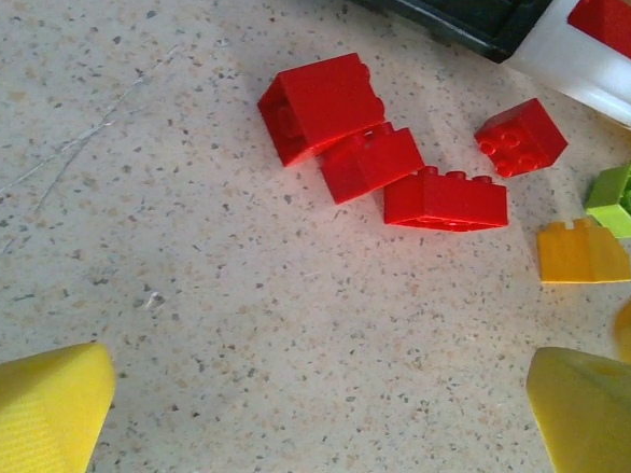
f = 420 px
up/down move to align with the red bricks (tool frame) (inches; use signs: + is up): 0.6
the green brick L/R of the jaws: right
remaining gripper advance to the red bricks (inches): 3.7
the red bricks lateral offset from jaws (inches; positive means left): -0.8
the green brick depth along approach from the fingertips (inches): 6.3
